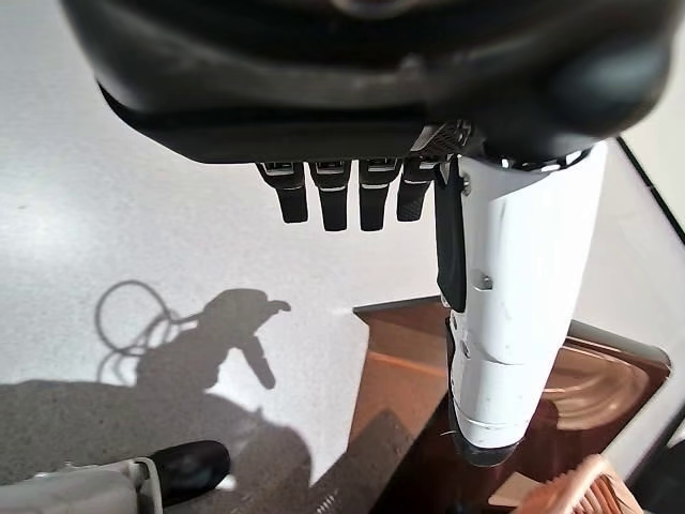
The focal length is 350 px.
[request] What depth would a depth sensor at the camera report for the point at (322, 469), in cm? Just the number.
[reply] 47.7
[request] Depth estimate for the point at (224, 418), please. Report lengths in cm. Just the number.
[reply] 44.9
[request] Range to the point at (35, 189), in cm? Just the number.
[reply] 45.1
